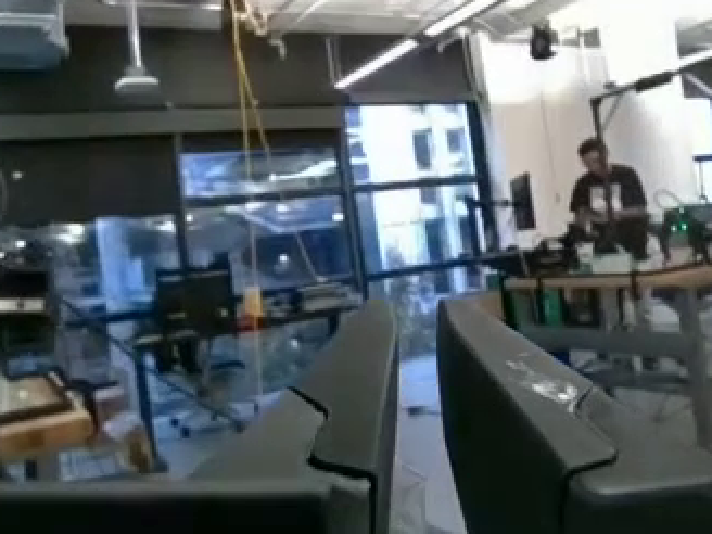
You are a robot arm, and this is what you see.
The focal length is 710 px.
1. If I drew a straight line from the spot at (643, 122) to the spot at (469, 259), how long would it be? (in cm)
It comes to 165.1 centimeters.
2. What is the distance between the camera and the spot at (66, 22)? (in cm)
Estimated at 439.4 centimeters.
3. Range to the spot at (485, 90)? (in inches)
Around 204.1 inches.
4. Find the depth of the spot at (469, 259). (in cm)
Roughly 529.0 centimeters.
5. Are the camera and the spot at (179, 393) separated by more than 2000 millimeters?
yes
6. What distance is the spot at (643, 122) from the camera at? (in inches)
About 162.4 inches from the camera.
